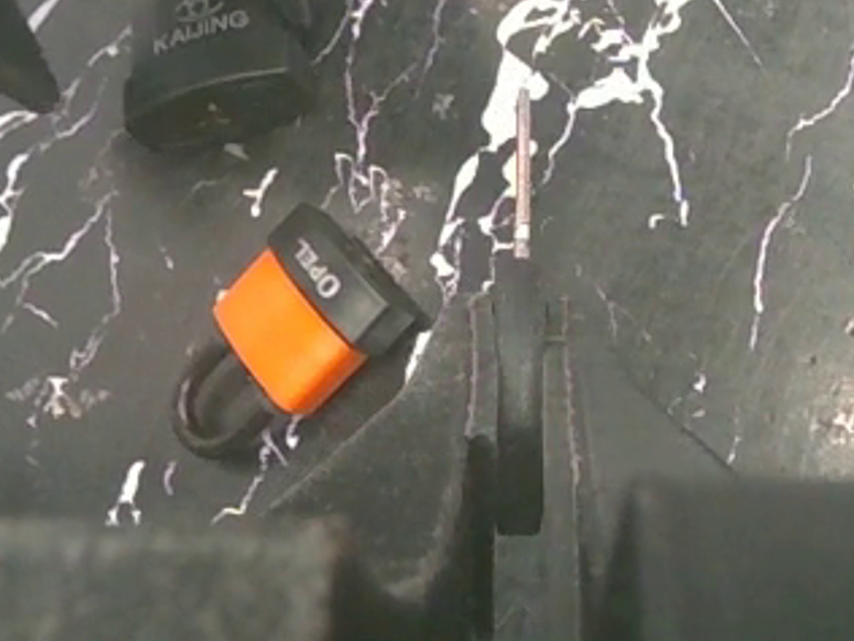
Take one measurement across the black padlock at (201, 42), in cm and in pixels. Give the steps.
Real size ≈ 5.5 cm
Opposite edges: (124, 89), (271, 2)
Apparent size = √((271 − 124)² + (89 − 2)²) = 171 px
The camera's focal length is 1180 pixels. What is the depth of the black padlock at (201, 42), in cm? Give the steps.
Depth = focal length × real size / apparent size = 1180 × 5.5 / 171 = 38.0 cm
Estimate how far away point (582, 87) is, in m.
0.34
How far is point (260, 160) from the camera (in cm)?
36.8
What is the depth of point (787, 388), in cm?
28.8
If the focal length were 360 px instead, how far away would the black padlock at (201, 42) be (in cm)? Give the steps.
Depth = focal length × real size / apparent size = 360 × 5.5 / 171 = 11.6 cm
